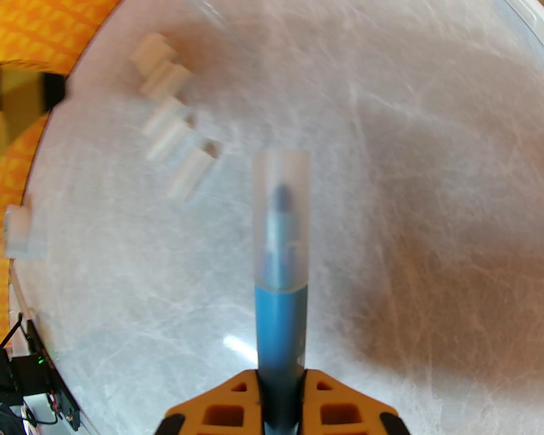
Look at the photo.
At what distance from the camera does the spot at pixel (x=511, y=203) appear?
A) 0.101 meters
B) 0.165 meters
A) 0.101 meters
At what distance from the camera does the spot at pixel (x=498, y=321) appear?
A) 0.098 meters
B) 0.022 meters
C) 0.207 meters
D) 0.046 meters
A) 0.098 meters
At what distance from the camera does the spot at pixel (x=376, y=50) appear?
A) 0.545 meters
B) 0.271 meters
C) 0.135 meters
C) 0.135 meters
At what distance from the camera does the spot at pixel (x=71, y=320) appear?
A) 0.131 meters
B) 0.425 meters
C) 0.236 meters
C) 0.236 meters
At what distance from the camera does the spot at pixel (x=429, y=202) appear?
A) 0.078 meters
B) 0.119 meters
B) 0.119 meters
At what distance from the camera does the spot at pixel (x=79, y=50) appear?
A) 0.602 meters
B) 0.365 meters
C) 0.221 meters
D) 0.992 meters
B) 0.365 meters
